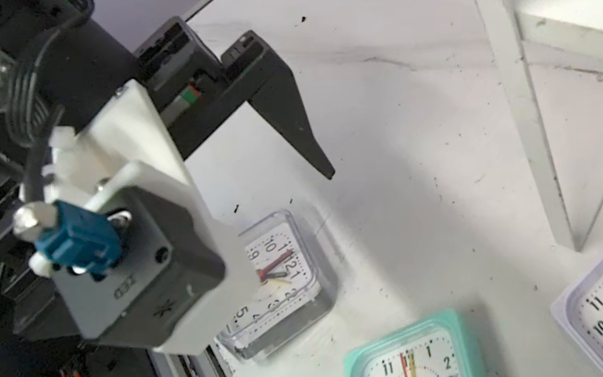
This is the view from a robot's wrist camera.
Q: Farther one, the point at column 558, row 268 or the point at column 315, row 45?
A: the point at column 315, row 45
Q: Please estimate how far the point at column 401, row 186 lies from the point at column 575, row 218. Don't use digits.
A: eleven centimetres
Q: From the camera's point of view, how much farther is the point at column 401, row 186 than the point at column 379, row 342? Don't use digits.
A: seven centimetres
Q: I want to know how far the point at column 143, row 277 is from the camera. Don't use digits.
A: sixteen centimetres
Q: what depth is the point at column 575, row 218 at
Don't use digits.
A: twenty-six centimetres
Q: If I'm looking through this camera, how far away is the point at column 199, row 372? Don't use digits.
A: thirty-seven centimetres
